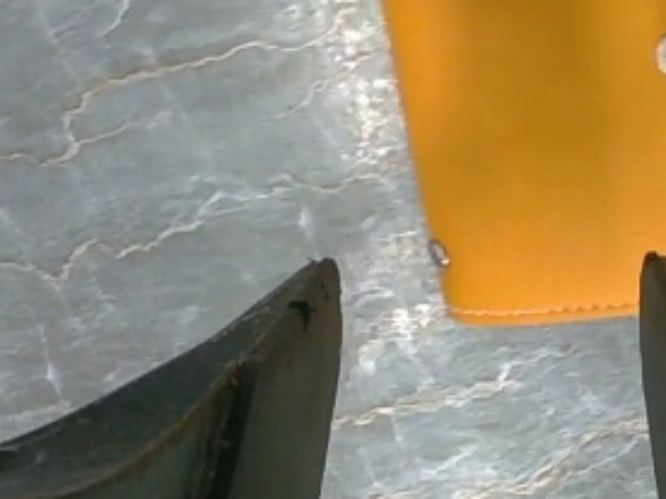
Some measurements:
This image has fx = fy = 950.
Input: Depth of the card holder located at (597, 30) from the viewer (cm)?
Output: Approx. 16.6cm
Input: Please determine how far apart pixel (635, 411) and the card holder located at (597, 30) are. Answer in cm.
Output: Approx. 9.5cm
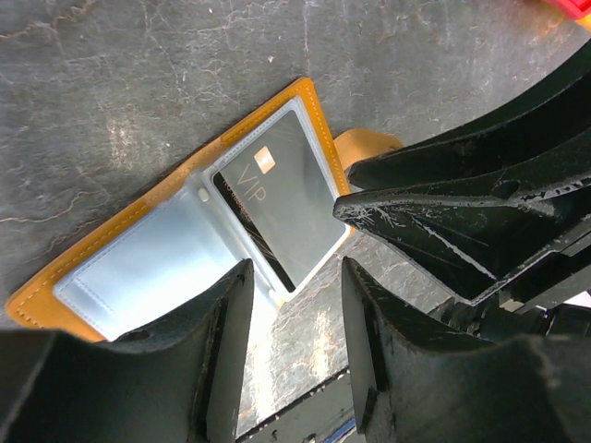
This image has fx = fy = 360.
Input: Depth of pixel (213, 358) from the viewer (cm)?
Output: Approx. 7.6cm
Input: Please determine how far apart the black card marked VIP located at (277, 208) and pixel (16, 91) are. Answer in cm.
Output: Approx. 11.1cm
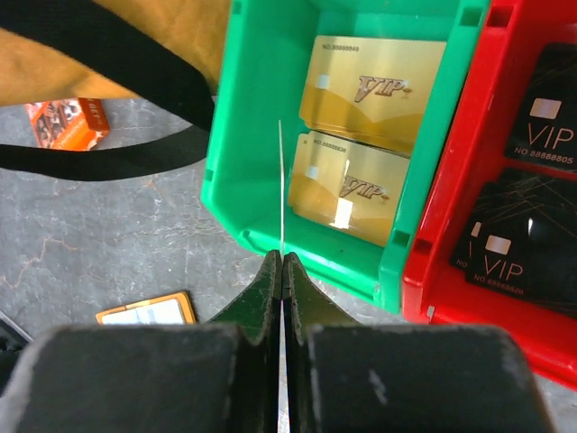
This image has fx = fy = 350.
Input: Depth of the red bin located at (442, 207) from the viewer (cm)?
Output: Approx. 14.1cm
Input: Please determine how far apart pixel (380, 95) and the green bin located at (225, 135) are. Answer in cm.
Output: Approx. 9.5cm
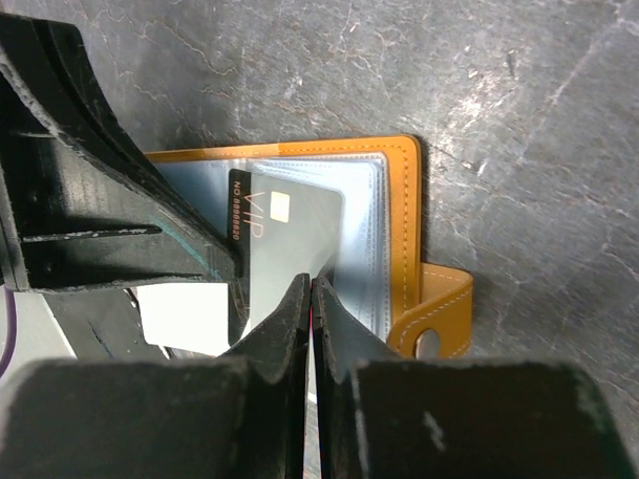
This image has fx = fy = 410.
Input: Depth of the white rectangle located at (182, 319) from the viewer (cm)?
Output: Approx. 20.6cm
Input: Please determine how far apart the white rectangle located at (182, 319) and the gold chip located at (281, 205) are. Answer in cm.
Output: Approx. 8.9cm
